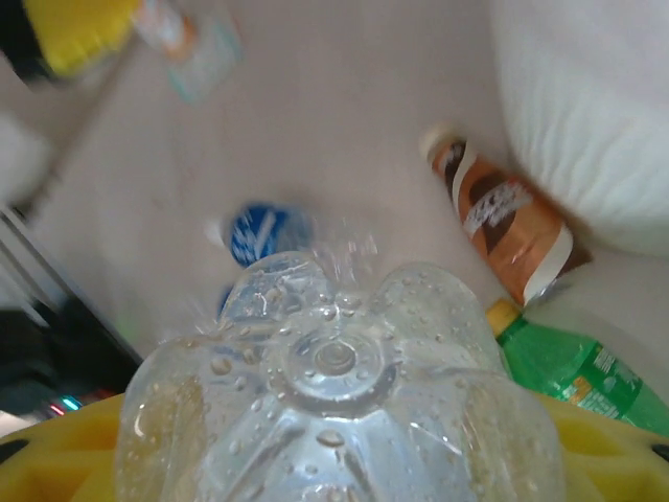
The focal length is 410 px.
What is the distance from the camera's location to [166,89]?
511 mm

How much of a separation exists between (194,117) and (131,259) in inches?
7.16

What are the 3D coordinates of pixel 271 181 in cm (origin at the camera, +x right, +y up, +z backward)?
(-6.3, 7.2, -42.4)

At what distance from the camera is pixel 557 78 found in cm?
16.1

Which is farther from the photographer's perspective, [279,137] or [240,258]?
[279,137]

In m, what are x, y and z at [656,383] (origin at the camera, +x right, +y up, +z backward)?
(0.220, -0.090, -0.276)

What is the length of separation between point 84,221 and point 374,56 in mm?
403

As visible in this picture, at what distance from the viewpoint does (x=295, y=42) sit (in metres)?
0.45

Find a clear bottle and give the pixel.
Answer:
[339,408]

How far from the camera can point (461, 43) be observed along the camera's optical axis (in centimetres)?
38.0

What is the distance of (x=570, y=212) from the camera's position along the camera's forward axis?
27.2cm

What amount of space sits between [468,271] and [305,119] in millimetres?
225

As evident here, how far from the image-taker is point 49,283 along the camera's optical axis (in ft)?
1.68

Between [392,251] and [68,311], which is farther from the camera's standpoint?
[68,311]

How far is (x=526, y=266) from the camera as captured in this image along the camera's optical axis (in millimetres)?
264

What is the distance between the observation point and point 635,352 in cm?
28.4

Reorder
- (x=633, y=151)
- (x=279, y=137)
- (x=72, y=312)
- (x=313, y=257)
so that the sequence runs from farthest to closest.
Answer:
(x=72, y=312), (x=279, y=137), (x=313, y=257), (x=633, y=151)

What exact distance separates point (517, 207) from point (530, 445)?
0.24 metres
